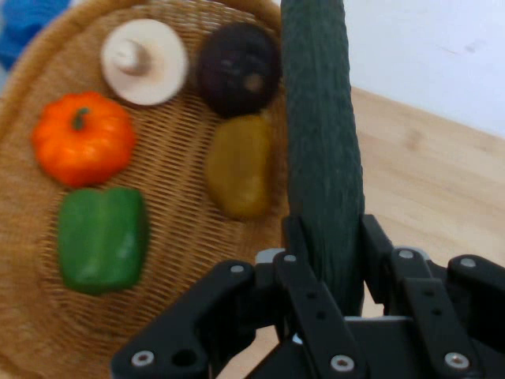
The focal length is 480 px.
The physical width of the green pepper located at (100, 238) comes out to 67 mm.
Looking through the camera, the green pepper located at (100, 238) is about 353 mm away.
